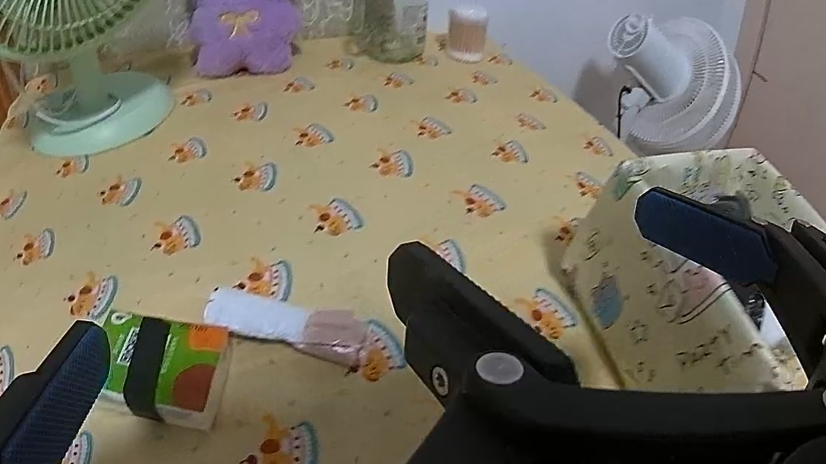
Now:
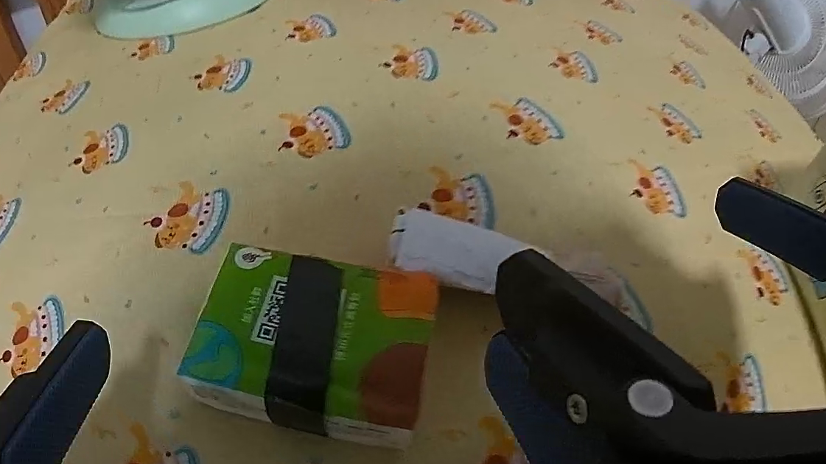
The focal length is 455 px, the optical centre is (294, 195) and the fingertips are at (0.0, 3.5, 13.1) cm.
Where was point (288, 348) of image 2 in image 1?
[136, 366]
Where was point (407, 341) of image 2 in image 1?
[203, 363]
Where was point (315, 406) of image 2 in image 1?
[150, 400]
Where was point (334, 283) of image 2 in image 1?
[164, 331]
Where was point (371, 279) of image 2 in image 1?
[185, 329]
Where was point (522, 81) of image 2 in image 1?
[340, 184]
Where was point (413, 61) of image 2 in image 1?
[257, 175]
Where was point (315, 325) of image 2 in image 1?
[151, 354]
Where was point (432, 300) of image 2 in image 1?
[223, 341]
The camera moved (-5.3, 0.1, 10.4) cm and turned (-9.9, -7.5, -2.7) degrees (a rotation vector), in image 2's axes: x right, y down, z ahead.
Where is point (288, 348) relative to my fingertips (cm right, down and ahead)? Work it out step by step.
Match in image 1: (136, 366)
Lens distortion: too large to triangulate
Depth by eye ~ 12.9 cm
Right of the camera ~ -0.2 cm
Down from the camera ~ 4.5 cm
Offset = (right, down, depth) - fingertips = (-0.2, 4.5, 12.9) - (0.0, 3.5, 13.1) = (-0.2, 1.0, -0.2) cm
Would closing now pinch that exact spot? yes
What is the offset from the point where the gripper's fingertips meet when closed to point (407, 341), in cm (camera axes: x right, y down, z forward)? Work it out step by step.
Match in image 1: (203, 363)
Lens distortion: too large to triangulate
Depth by eye ~ 12.7 cm
Right of the camera ~ 3.3 cm
Down from the camera ~ 4.3 cm
Offset = (right, down, depth) - fingertips = (3.3, 4.3, 12.7) - (0.0, 3.5, 13.1) = (3.3, 0.8, -0.4) cm
Would closing now pinch that exact spot? maybe
